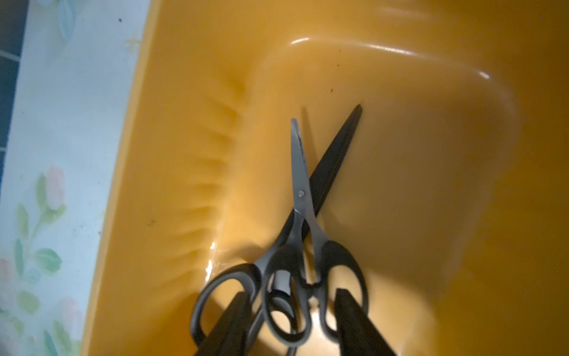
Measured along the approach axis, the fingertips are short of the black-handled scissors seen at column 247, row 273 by 2.2 centimeters.
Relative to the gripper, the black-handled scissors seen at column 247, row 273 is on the left.
